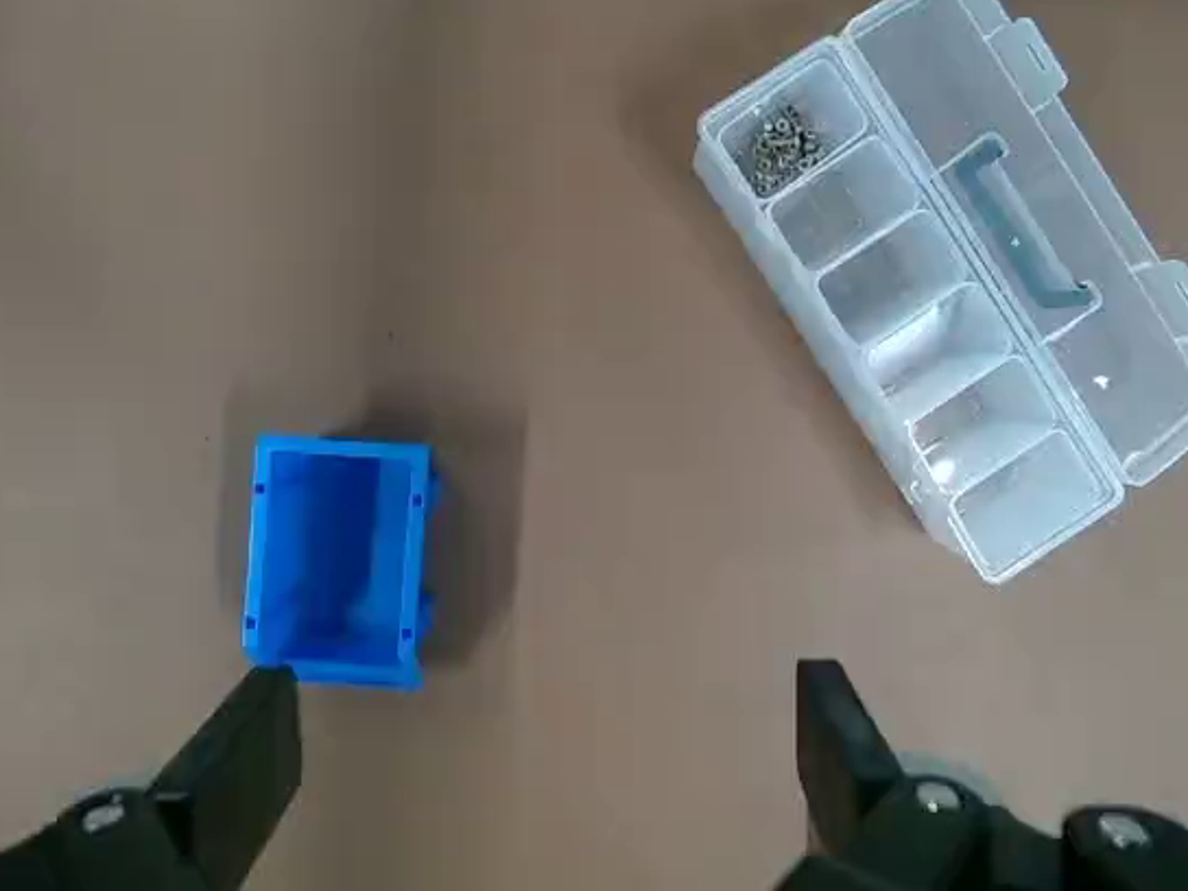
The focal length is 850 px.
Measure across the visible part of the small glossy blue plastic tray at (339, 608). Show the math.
Physical size ~ 11.2 cm
Edges: (250, 555), (422, 567)
Apparent size = sqrt((422 - 250)**2 + (567 - 555)**2) = 172 px
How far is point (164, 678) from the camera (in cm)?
62.6
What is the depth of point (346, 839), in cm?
62.7
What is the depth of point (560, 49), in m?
0.626
